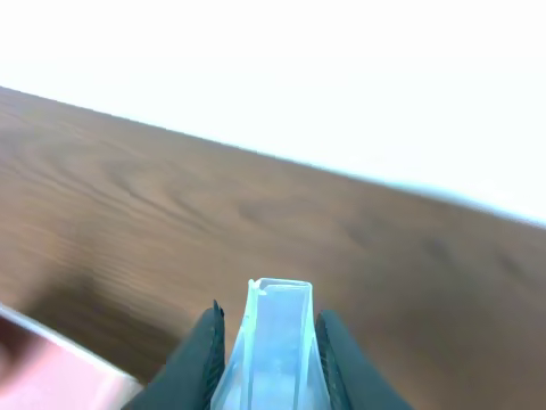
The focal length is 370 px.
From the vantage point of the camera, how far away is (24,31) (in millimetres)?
508

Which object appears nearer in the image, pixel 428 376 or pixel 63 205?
pixel 428 376

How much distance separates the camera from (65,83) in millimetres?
566

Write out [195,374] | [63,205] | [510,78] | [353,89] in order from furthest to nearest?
1. [63,205]
2. [353,89]
3. [510,78]
4. [195,374]

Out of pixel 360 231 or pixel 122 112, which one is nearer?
pixel 360 231

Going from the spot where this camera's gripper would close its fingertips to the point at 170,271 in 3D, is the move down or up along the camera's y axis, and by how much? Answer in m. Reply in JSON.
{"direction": "down", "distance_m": 0.042}

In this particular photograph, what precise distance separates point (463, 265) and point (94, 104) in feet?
1.874

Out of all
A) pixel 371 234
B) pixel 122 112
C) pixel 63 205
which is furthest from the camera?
pixel 122 112

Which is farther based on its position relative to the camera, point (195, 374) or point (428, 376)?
point (428, 376)

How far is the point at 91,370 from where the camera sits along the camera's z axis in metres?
0.360

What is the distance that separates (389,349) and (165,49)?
0.419 meters

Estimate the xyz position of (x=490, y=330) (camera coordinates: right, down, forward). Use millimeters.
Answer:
(222, 128, 374)

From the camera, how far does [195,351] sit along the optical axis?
2.74 inches

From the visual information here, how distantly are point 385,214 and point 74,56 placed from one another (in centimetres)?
47.5

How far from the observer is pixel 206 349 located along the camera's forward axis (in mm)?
71

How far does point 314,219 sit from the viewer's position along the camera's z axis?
459mm

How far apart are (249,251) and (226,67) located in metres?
0.217

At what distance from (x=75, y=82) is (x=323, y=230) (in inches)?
17.14

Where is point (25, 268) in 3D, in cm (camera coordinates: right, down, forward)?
(-29.0, 7.4, 42.9)

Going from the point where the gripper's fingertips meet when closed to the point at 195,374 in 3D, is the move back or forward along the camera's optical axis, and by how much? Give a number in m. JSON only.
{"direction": "back", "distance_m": 0.033}

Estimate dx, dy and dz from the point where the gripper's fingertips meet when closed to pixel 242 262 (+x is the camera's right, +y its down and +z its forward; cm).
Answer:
(-3.4, 3.2, 33.2)

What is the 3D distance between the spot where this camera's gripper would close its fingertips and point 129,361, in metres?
0.328

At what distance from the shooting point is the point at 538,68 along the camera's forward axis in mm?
315

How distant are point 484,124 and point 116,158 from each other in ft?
1.533

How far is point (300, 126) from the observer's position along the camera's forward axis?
18.22 inches

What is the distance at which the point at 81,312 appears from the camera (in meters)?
0.396

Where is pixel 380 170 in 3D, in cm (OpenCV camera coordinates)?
(13.8, -4.5, 47.3)
